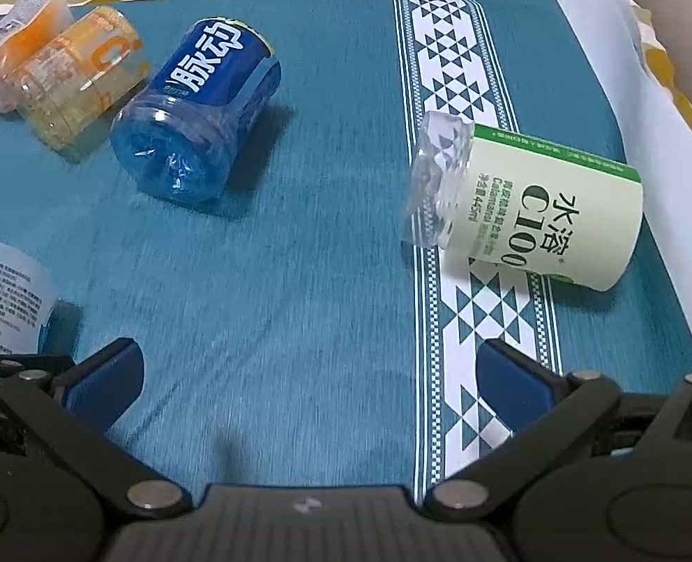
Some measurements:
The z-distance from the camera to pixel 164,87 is 0.223 meters.
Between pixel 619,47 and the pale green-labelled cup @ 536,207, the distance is 0.187 meters.
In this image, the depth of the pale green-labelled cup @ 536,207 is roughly 0.205 meters.
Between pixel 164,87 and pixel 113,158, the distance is 0.082 meters.
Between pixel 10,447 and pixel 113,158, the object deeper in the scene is pixel 113,158.
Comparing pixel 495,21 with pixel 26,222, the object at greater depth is pixel 495,21.
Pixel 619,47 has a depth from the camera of 0.293 meters.
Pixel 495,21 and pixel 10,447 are 0.396 meters apart.
